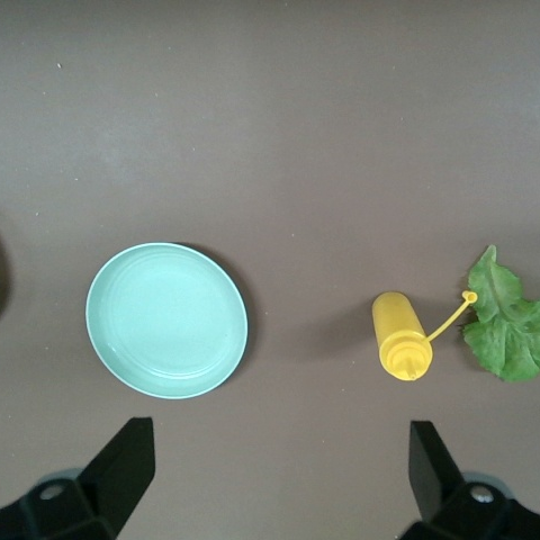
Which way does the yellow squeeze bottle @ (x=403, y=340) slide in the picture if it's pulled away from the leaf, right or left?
left

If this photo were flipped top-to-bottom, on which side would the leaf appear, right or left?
right

